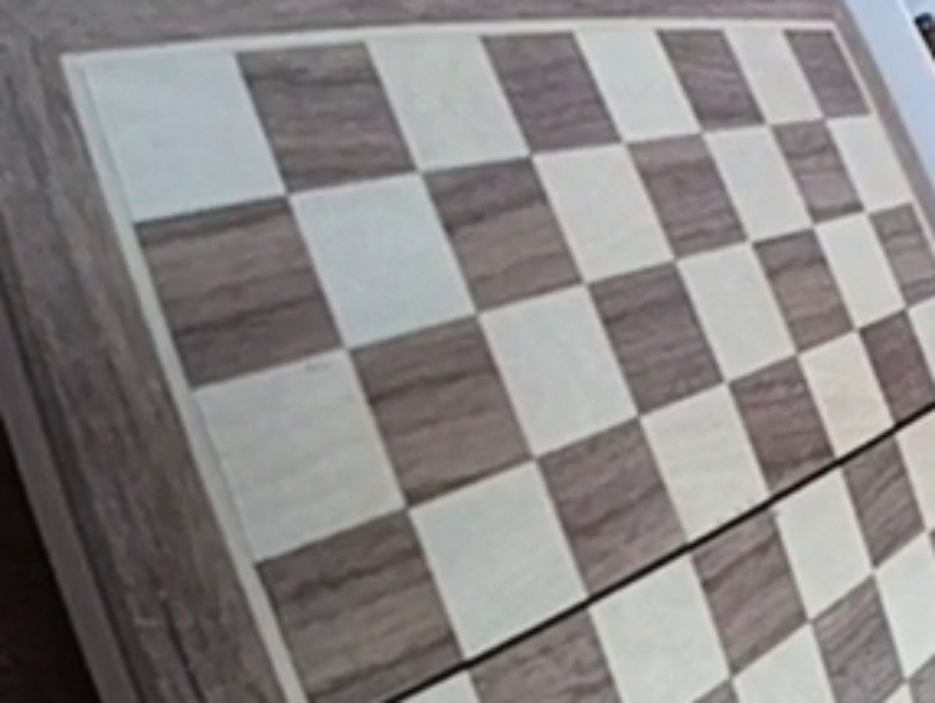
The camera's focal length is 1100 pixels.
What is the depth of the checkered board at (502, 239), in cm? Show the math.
Physical span ≈ 12.0 cm
Edges: (412, 28), (643, 570)
Span in pixels = √((643 - 412)² + (570 - 28)²) = 589 px
Distance = focal length · physical span / span in pixels = 1100 · 12.0 / 589 = 22.4 cm
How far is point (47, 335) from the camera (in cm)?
16.5
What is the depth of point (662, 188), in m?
0.25
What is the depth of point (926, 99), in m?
0.32
